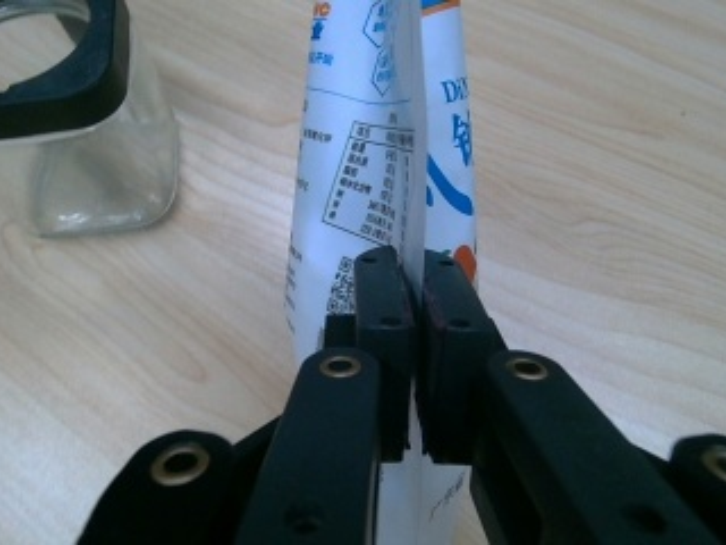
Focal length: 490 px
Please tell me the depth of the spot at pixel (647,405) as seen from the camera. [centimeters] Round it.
19 cm
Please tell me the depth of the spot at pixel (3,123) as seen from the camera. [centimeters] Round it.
16 cm
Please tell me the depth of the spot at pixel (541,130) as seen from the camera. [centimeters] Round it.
26 cm
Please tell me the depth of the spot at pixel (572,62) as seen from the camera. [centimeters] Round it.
28 cm
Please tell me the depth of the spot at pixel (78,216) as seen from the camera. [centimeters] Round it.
22 cm
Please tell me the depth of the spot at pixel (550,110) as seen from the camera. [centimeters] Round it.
26 cm
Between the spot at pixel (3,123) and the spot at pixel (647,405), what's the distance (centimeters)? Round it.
25 cm
